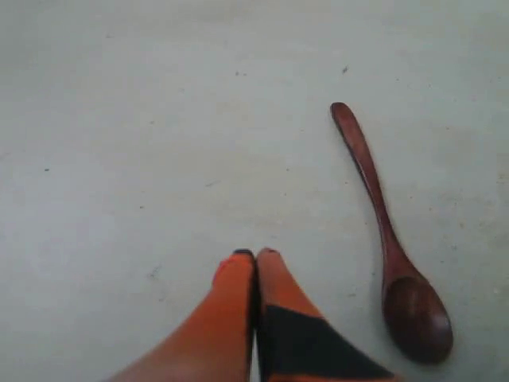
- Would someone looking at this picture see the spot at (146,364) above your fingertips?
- no
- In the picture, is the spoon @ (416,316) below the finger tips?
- yes
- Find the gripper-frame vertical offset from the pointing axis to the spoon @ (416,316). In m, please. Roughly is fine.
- 0.09 m down
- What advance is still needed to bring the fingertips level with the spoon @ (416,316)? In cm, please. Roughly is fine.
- around 9 cm
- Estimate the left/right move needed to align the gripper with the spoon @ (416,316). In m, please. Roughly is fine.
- 0.10 m right
